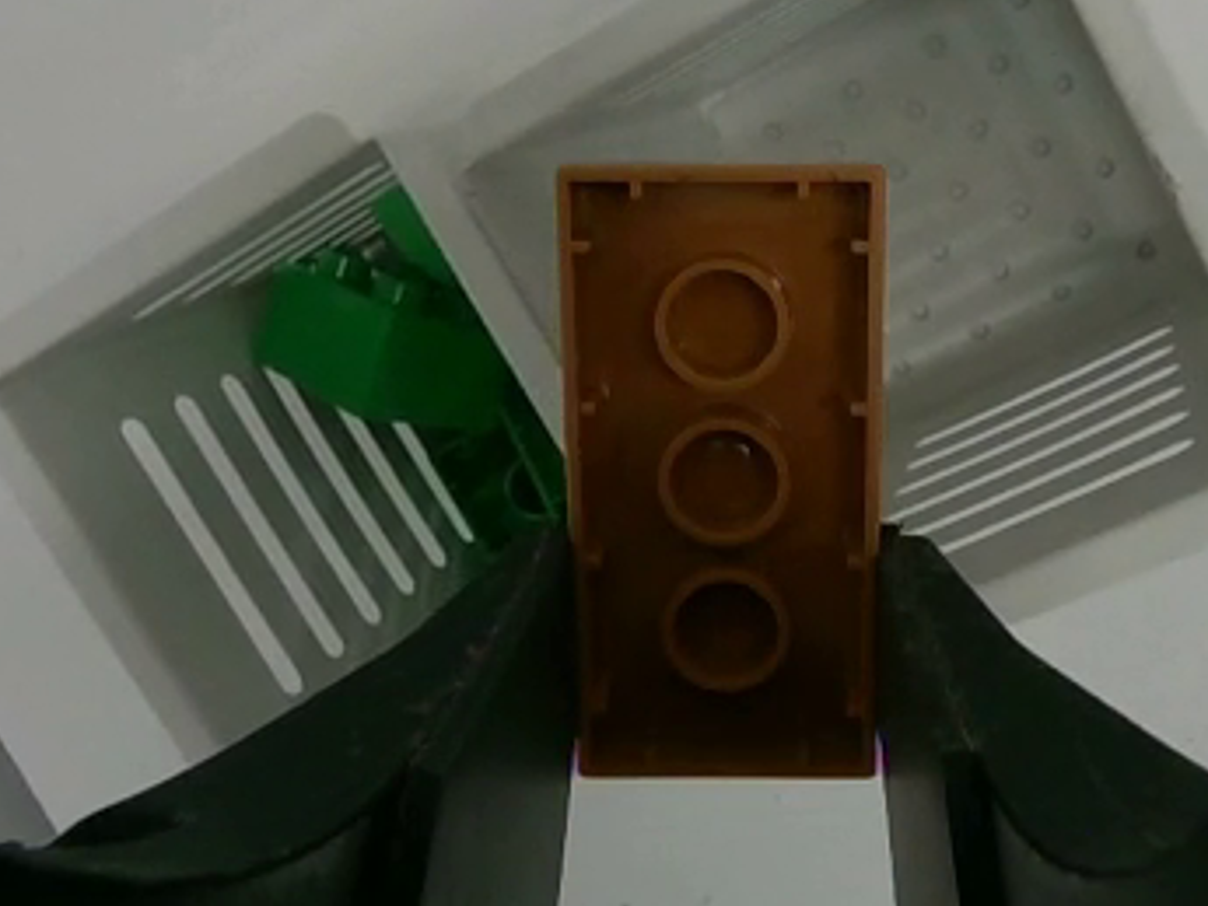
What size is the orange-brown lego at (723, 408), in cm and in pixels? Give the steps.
True span ~ 6.1 cm
Endpoints: (723, 169), (723, 774)
Span in the image = 774 - 169 = 605 px
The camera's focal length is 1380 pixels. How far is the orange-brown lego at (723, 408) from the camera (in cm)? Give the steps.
Depth = focal length * true span / span in the image = 1380 * 6.1 / 605 = 13.9 cm
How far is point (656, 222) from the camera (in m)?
0.133
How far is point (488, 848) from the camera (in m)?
0.099
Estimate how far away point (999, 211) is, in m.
0.258
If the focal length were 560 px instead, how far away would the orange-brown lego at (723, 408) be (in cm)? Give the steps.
Depth = focal length * true span / span in the image = 560 * 6.1 / 605 = 5.6 cm
